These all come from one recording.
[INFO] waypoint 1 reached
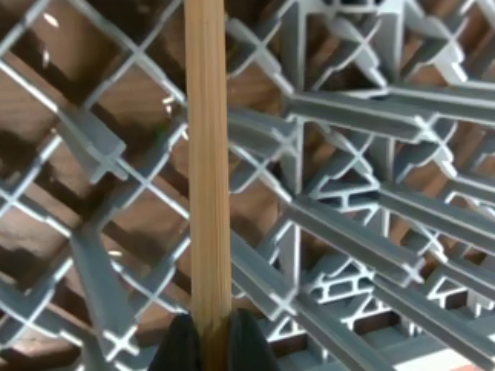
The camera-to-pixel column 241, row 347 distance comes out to 3.0 in.
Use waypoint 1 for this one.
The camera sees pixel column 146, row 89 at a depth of 8.5 in.
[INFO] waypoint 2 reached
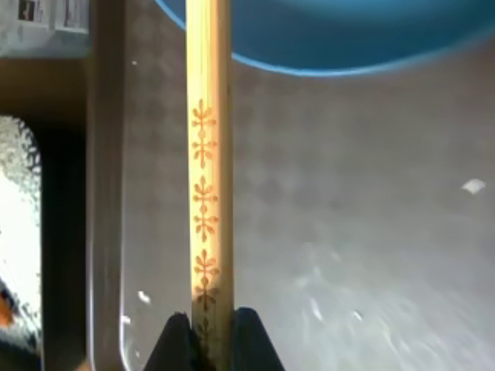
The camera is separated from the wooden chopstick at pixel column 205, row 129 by 3.3 in.
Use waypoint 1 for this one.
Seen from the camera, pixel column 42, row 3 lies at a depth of 6.9 in.
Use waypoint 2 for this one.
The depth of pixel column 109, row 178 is 11.0 in.
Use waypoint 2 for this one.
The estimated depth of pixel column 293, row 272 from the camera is 9.7 in.
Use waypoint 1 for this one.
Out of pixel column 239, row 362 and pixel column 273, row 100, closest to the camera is pixel column 239, row 362.
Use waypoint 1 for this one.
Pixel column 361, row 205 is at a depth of 10.4 in.
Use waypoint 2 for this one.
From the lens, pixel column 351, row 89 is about 8.7 in away.
